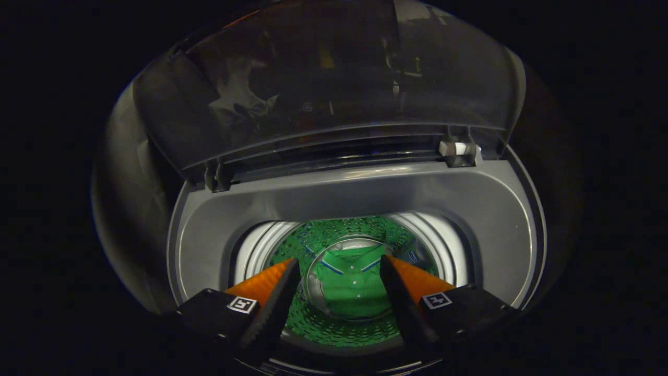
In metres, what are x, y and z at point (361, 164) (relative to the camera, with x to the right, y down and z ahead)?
(0.017, -0.021, 0.121)

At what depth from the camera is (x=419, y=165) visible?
112 mm

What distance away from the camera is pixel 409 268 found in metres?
0.113

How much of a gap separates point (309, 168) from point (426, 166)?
0.291ft

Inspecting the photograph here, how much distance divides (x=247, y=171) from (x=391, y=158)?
0.125 m

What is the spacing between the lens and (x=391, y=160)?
0.119m

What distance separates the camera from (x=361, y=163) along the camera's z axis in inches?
4.78

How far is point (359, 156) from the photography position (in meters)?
0.125

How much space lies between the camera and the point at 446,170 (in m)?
0.106

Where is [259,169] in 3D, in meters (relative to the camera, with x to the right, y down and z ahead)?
(-0.069, -0.020, 0.135)

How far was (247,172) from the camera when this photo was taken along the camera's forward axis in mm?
136

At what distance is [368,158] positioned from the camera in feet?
0.402
